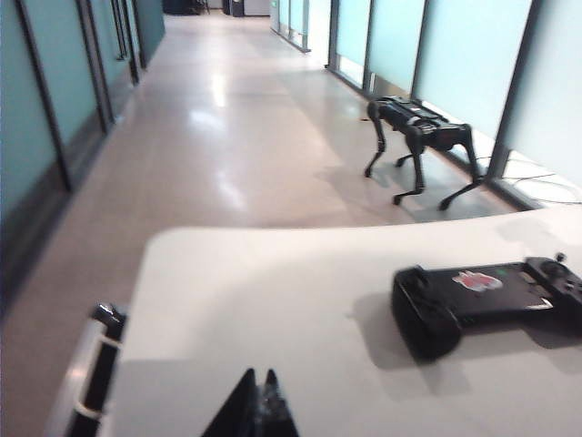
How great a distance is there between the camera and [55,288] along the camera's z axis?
1497 millimetres

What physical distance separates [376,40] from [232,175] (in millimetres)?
2168

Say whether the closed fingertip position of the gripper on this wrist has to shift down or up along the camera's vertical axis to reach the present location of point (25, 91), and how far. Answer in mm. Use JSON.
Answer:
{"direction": "up", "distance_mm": 557}

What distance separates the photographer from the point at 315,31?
559.1 cm

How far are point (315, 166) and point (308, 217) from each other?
0.653 meters

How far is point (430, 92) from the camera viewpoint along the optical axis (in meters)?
2.933

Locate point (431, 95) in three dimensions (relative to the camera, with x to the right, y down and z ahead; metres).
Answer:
(0.936, -0.878, 2.923)

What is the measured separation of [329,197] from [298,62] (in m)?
3.819

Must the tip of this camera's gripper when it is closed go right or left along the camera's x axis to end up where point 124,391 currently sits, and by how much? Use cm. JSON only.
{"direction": "left", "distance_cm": 13.9}

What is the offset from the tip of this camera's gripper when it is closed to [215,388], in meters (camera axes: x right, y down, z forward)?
(-0.063, 0.109, 0.265)

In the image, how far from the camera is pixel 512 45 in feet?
6.958

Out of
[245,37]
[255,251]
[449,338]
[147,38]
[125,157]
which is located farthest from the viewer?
[245,37]

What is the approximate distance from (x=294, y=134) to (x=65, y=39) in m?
1.536

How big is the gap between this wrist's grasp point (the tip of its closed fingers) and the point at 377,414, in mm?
290

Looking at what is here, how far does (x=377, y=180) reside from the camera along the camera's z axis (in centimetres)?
241.2

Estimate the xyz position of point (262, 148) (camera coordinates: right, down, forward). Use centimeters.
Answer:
(-24.8, -48.1, 280.6)

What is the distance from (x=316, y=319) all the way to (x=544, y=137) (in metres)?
1.981

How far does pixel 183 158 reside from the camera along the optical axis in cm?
261.3

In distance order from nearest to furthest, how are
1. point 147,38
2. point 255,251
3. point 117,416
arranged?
point 117,416 → point 255,251 → point 147,38

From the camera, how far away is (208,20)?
721.3 centimetres

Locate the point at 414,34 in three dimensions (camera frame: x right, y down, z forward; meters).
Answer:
(0.853, -1.371, 3.069)

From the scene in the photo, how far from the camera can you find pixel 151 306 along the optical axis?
1.462 feet

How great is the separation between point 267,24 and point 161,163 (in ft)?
19.855

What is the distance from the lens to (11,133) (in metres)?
1.540

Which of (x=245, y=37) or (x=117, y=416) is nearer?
(x=117, y=416)

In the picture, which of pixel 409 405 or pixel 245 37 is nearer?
pixel 409 405
